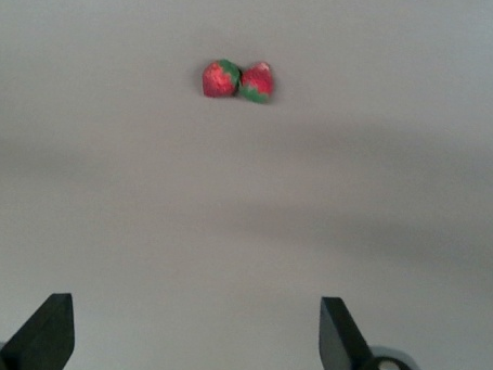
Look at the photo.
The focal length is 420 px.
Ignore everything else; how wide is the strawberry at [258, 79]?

2.8 centimetres

